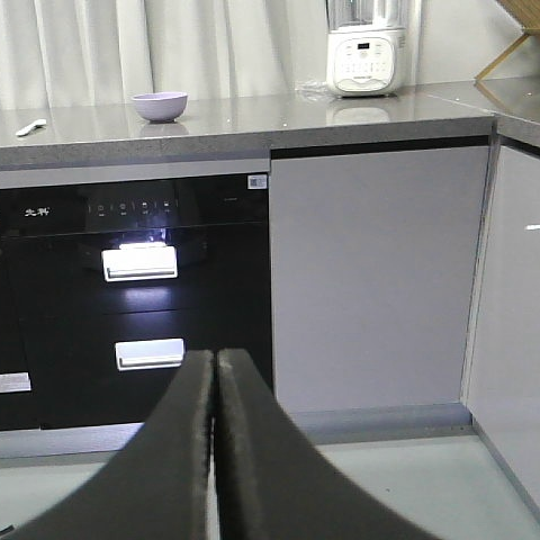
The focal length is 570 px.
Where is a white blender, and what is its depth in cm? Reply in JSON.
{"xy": [368, 34], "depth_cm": 143.7}
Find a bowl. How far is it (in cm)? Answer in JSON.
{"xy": [163, 106], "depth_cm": 127.4}
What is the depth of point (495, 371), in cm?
124.0
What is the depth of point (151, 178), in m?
1.188
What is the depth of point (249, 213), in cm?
122.7
